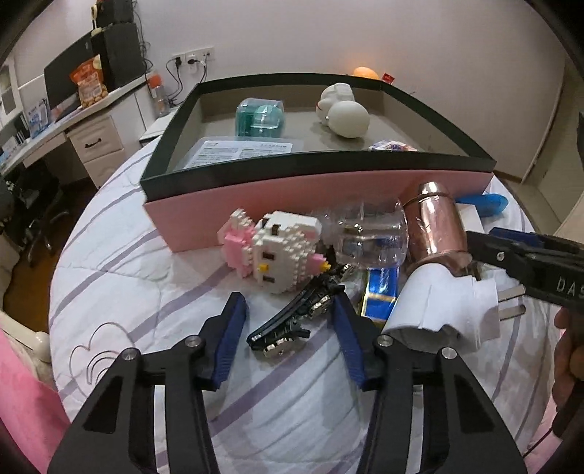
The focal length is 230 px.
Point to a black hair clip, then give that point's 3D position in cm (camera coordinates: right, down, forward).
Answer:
[296,316], at (0.5, 3.8, 10.8)

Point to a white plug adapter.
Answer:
(440, 310)

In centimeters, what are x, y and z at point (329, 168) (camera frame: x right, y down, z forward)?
(2.3, -3.9, 11.7)

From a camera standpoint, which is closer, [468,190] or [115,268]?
[115,268]

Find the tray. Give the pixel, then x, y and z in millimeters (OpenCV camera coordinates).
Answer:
(292, 197), at (3, -25, 127)

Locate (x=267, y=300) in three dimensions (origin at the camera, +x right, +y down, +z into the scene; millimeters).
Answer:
(-11, 33, 120)

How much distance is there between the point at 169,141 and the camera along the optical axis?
14.0 cm

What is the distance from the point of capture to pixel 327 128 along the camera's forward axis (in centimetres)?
24.6

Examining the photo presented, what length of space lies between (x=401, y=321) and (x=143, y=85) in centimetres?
138.7

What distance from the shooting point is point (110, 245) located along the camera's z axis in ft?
0.451

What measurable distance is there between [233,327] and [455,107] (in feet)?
6.539

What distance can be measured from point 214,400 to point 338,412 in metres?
0.060

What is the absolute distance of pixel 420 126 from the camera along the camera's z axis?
223mm

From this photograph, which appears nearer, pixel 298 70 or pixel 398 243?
pixel 398 243

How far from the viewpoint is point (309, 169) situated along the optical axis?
0.116 m

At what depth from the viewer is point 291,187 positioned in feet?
0.398

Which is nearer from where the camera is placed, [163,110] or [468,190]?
[468,190]

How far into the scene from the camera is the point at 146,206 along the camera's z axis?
0.107 meters

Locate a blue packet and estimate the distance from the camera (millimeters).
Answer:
(380,292), 112 millimeters

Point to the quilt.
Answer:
(146, 284)

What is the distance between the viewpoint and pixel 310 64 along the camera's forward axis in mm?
990

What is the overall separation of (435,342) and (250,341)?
0.103 metres
